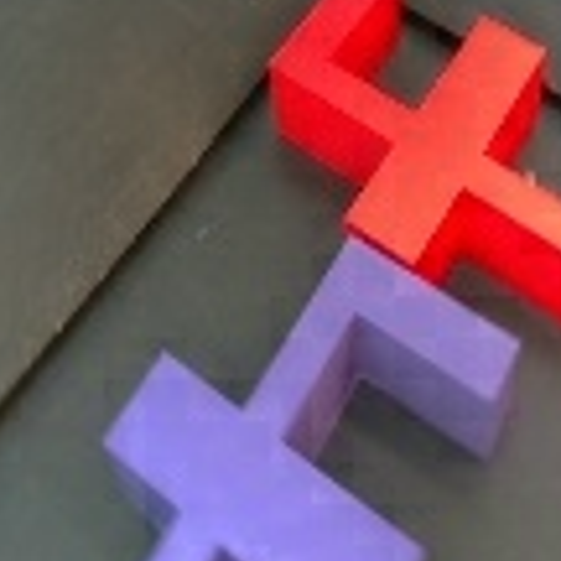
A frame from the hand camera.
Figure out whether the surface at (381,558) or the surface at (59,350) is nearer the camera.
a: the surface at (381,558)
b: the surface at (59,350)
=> a: the surface at (381,558)
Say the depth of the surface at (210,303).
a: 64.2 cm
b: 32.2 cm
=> b: 32.2 cm
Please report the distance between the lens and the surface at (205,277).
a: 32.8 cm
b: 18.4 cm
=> a: 32.8 cm
